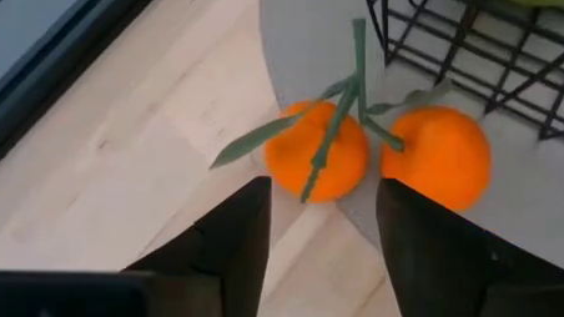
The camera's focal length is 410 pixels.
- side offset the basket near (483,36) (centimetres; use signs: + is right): 9.2
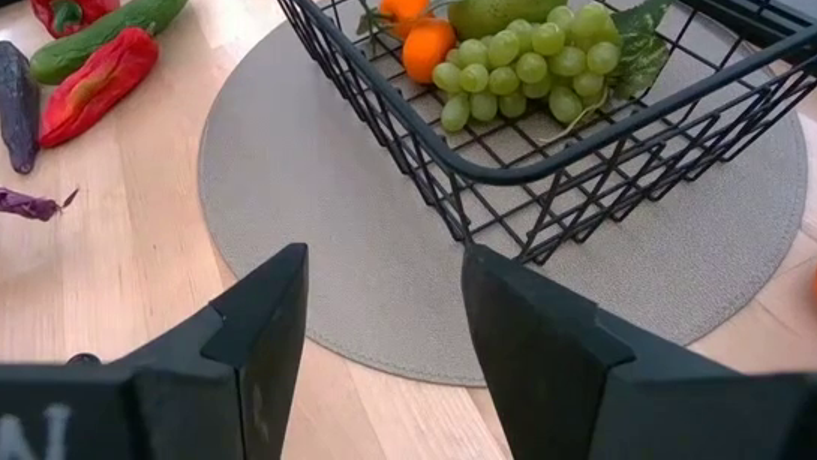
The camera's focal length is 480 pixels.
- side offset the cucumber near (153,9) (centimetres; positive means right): -18.4
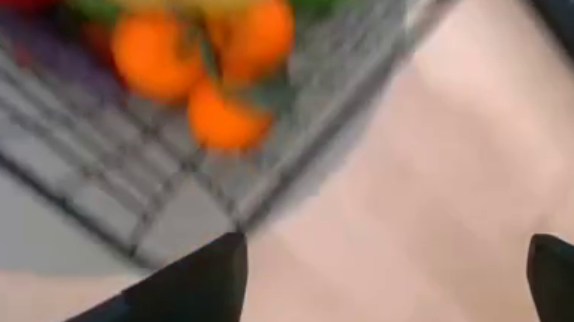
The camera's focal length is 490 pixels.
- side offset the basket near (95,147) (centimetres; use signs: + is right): -15.2
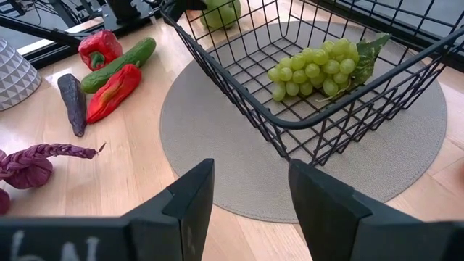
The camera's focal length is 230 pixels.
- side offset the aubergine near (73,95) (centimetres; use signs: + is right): -28.9
